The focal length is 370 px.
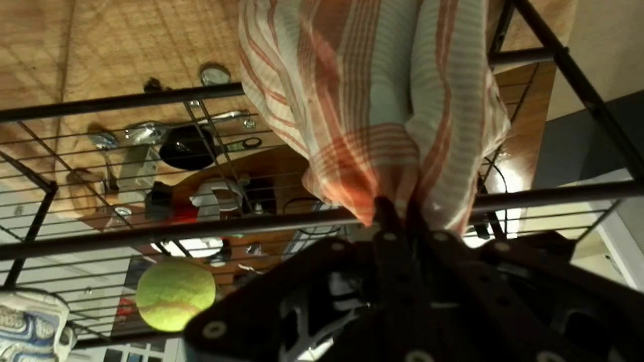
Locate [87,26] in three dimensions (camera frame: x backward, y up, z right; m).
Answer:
(-0.478, 0.202, -0.307)

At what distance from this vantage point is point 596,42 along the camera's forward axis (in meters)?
1.44

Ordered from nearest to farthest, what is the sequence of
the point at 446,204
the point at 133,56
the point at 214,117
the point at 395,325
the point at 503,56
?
the point at 395,325 < the point at 446,204 < the point at 503,56 < the point at 133,56 < the point at 214,117

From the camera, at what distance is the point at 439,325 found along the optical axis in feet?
0.27

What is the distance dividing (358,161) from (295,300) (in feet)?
0.29

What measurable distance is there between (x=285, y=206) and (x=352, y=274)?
667 millimetres

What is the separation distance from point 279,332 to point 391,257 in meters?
0.04

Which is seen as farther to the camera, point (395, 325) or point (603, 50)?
point (603, 50)

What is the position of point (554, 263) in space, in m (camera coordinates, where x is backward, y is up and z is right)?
(-0.112, -0.024, 0.069)

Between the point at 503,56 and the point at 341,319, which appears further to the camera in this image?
the point at 503,56

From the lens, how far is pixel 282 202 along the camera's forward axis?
82.2 centimetres

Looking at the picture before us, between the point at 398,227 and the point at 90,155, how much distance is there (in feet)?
2.34

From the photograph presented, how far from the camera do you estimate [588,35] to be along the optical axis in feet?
4.63

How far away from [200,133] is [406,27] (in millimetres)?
504

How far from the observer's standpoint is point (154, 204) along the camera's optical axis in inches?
29.23

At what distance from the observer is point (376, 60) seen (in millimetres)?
182

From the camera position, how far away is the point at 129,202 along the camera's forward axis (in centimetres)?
75.7

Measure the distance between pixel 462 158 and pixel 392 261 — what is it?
0.07 m

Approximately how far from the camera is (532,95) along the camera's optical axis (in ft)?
2.06

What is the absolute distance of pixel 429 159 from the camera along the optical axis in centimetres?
16.1

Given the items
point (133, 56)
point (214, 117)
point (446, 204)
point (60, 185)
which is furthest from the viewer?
point (60, 185)

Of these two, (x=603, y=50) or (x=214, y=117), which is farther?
(x=603, y=50)

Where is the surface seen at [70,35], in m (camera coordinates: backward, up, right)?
(-0.487, 0.194, -0.336)
